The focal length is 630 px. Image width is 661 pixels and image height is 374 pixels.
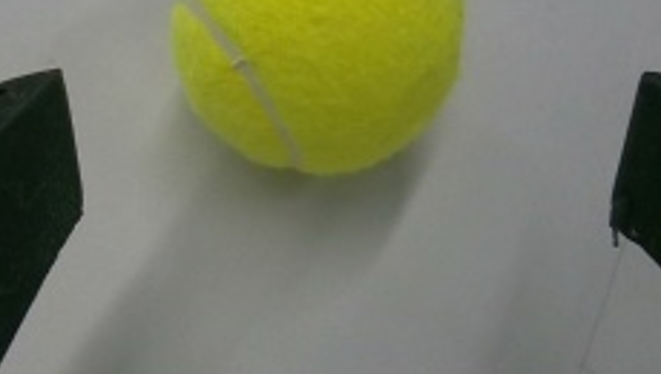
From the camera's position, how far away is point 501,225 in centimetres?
17.4

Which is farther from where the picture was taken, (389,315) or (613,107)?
(613,107)

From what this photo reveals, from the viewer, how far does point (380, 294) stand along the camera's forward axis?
0.158 m

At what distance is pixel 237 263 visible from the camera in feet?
0.498

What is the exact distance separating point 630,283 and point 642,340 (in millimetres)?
16

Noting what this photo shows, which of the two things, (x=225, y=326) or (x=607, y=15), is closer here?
(x=225, y=326)

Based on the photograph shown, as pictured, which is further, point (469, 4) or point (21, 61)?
point (469, 4)

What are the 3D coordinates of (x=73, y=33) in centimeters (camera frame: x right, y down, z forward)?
(-7.1, -4.2, 16.6)

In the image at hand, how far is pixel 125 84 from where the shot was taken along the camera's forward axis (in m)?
0.163

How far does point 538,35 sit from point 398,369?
0.121 meters

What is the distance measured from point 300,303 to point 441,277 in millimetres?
38

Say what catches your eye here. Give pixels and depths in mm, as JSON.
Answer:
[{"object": "ball", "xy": [317, 24], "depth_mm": 113}]

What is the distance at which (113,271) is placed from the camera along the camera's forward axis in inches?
5.66

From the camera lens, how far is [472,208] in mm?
174

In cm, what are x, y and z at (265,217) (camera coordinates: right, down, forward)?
(-1.7, 0.8, 15.8)

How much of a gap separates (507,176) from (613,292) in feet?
0.137

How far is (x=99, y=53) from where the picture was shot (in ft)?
0.542

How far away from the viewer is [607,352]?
0.548ft
